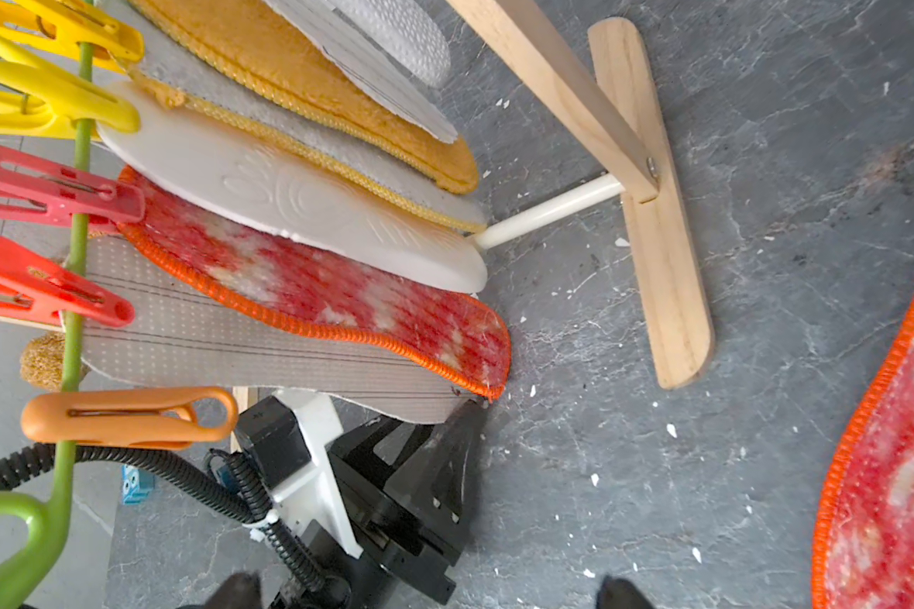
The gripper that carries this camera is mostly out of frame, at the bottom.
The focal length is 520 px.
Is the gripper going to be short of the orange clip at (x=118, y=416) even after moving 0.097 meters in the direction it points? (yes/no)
No.
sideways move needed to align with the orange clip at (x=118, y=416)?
0.098 meters left.
